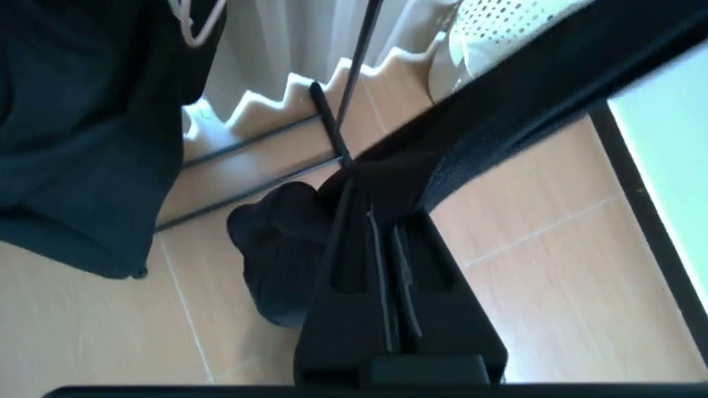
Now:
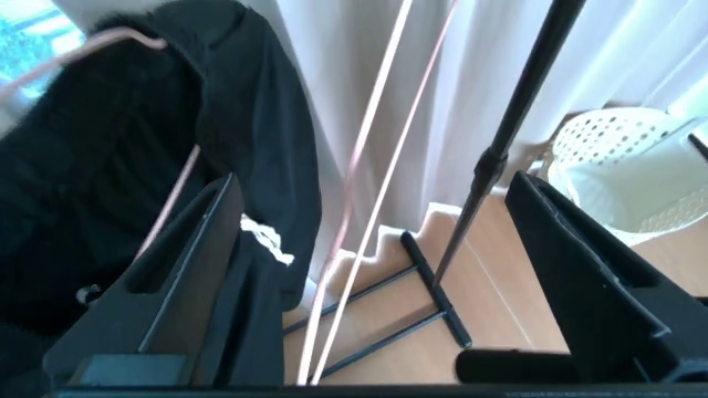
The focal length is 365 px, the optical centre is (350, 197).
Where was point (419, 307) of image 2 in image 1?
[319, 153]
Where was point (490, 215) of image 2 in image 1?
[395, 79]
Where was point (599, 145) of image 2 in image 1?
[499, 22]
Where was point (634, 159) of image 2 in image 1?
[522, 40]
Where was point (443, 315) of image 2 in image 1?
[339, 160]
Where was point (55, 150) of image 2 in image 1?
out of view
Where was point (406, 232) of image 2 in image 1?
[315, 83]
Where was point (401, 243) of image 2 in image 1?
[309, 94]
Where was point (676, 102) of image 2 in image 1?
out of view
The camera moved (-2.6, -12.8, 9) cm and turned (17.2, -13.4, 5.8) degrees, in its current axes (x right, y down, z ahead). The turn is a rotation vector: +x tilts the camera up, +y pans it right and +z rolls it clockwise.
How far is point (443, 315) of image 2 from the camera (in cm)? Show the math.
In image 1: (339, 160)
Lens distortion: small
With the camera's turn undone = (339, 160) rotated by (-17.2, 13.4, -5.8) degrees = (428, 268)
Disparity in y = 268 − 315 = -47 px
Pixels from centre = 268 − 197 = 71 px
Depth = (focal length × move down − pixels from centre × move ahead) / disparity = (365 × (-12.8) − 71 × 9) / (-47) = (-4672 − 639) / (-47) = -5311 / (-47) = 113.0 cm
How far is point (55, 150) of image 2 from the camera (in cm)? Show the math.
In image 1: out of view, so can't triangulate
Depth ≈ 22.5 cm
